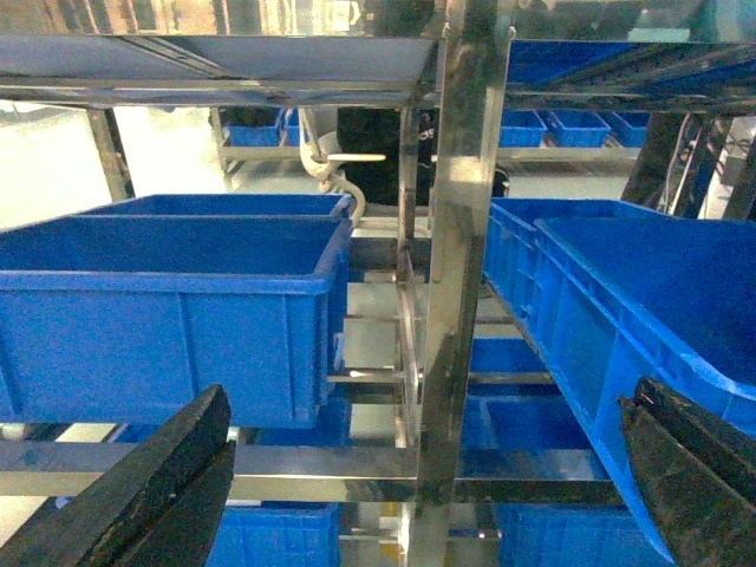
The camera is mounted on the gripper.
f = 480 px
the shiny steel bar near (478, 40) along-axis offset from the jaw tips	23.2 cm
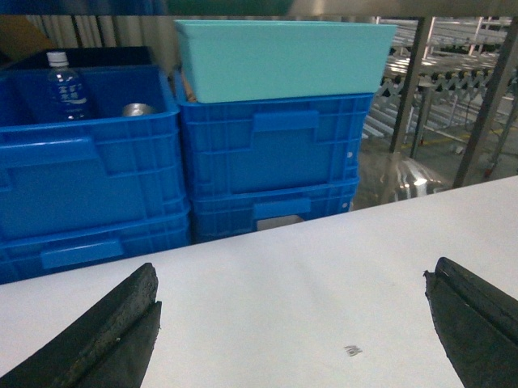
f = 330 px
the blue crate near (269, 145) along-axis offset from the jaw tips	42.7 cm
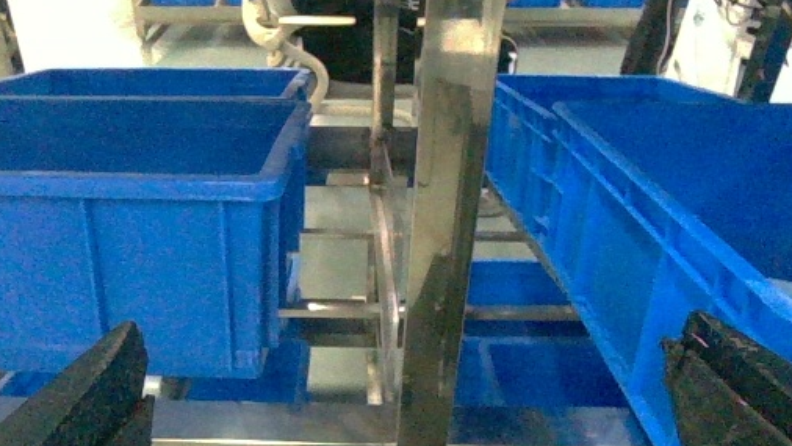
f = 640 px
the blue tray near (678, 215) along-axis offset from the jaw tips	27.2 cm
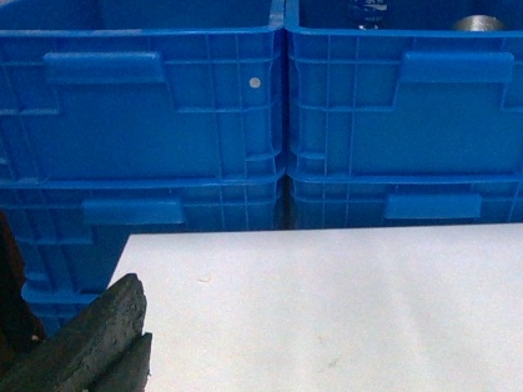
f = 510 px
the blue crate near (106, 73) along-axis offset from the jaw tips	35.4 cm
